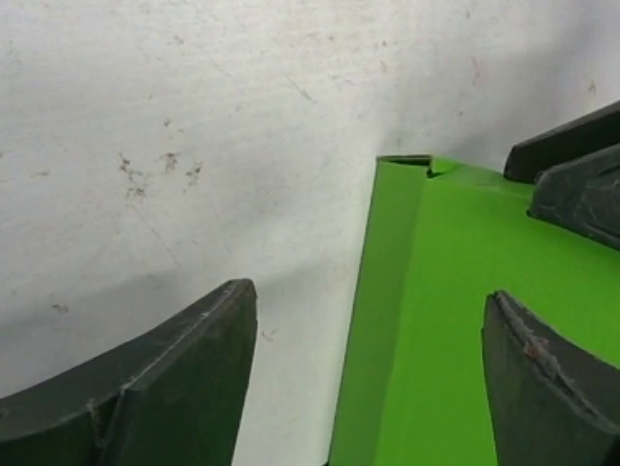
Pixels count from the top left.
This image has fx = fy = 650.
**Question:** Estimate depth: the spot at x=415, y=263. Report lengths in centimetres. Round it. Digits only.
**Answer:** 21

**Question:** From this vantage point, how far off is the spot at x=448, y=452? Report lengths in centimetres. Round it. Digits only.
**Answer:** 20

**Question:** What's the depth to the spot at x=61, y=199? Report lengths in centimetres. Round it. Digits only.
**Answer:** 16

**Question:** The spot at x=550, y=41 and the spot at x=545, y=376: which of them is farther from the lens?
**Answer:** spot at x=550, y=41

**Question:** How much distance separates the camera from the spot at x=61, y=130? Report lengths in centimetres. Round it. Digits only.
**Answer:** 15

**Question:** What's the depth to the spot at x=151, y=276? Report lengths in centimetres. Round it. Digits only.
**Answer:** 17

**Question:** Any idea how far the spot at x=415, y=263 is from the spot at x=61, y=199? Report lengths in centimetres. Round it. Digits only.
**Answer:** 11

